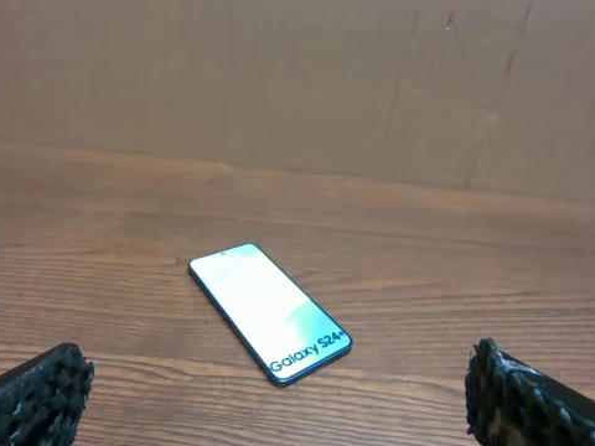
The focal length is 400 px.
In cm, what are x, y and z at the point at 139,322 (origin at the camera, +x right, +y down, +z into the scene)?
(-12.7, 8.0, 31.7)

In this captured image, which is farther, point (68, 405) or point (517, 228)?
point (517, 228)

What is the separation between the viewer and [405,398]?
29.0 cm

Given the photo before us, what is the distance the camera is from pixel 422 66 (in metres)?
0.56

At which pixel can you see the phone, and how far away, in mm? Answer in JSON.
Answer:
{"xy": [269, 314], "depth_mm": 333}

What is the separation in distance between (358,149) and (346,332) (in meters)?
0.36

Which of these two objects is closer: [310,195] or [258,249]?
[258,249]

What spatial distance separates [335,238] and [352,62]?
25.6cm

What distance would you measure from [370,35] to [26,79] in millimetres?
481

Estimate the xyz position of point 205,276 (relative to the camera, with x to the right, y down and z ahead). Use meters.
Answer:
(-0.083, 0.049, 0.361)

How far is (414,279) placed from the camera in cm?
41.7

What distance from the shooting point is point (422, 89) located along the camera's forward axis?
0.57 m

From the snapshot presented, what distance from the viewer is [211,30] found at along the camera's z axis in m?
0.53

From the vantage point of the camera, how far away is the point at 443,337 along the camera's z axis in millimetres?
349

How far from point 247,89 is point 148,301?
34.7 centimetres

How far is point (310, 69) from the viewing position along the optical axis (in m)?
0.56

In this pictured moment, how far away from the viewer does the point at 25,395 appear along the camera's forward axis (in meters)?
0.07
